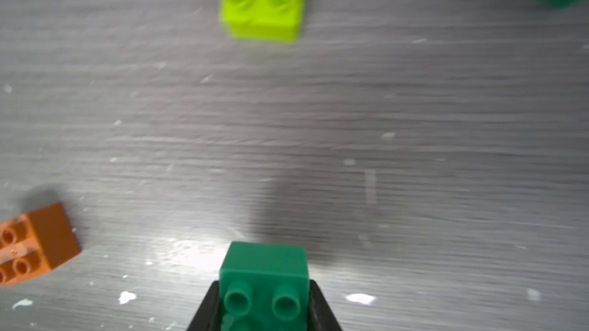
What up/down adjustment of the end effector, in its own frame, centers it on the dark green lego brick located at (264, 262) in centimeters? Spell it out. up by two centimetres
Camera-to-dark green lego brick located at (264, 262) range in centimeters? Spell it out. eight centimetres
